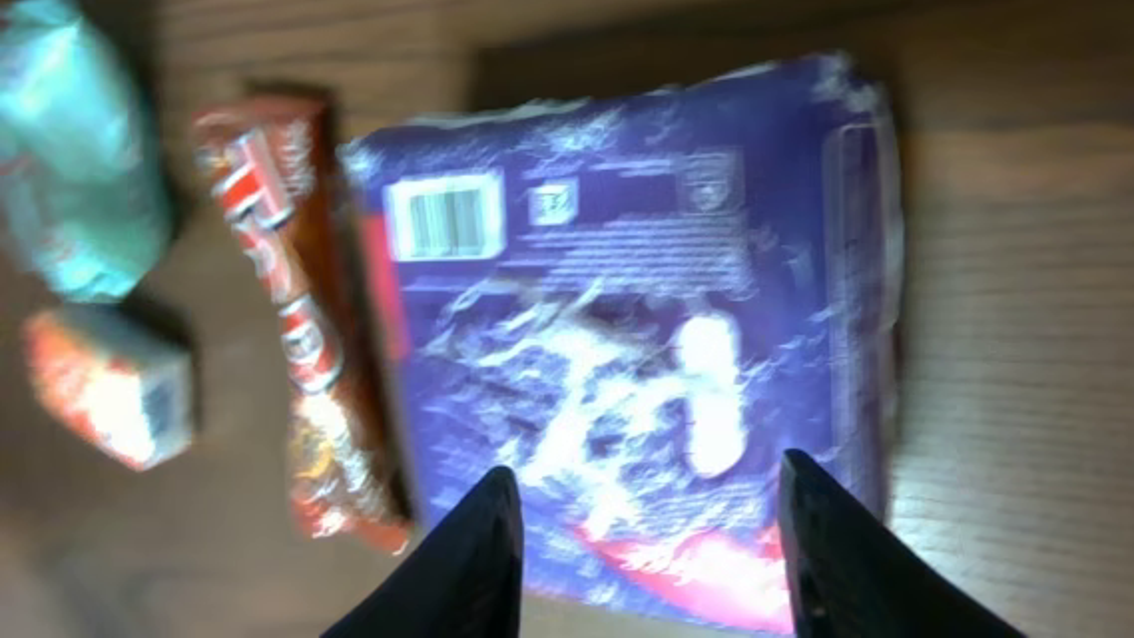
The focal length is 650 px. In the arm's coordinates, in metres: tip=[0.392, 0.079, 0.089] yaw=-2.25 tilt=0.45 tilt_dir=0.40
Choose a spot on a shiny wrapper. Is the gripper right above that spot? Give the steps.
Shiny wrapper: pixel (268, 162)
Spot straight below the gripper: (723, 392)
Gap right in the picture: about -0.165 m
Gap up in the picture: about 0.044 m
Picture right, in the arm's axes = (cos(yaw), sin(yaw)) = (cos(-2.25), sin(-2.25)) = (-0.628, -0.778)
Picture up, in the arm's axes = (-sin(yaw), cos(yaw)) = (0.778, -0.628)
Move = gap right * picture right + gap up * picture up = -0.165 * (-0.628, -0.778) + 0.044 * (0.778, -0.628) = (0.138, 0.101) m
Target = tip + move = (0.392, 0.079) + (0.138, 0.101) = (0.530, 0.180) m
Distance to move = sqrt(0.138^2 + 0.101^2) = 0.171 m
Lined up (within 0.02 m)? 0.171 >= 0.02, so no
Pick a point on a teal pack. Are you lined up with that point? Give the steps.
Teal pack: pixel (86, 216)
Spot straight below the gripper: (723, 392)
Gap right in the picture: about -0.258 m
Gap up in the picture: about 0.022 m
Picture right, in the arm's axes = (cos(yaw), sin(yaw)) = (cos(-2.25), sin(-2.25)) = (-0.628, -0.778)
Picture up, in the arm's axes = (-sin(yaw), cos(yaw)) = (0.778, -0.628)
Move = gap right * picture right + gap up * picture up = -0.258 * (-0.628, -0.778) + 0.022 * (0.778, -0.628) = (0.179, 0.187) m
Target = tip + move = (0.392, 0.079) + (0.179, 0.187) = (0.571, 0.266) m
Distance to move = sqrt(0.179^2 + 0.187^2) = 0.259 m
Lined up (within 0.02 m)? 0.259 >= 0.02, so no
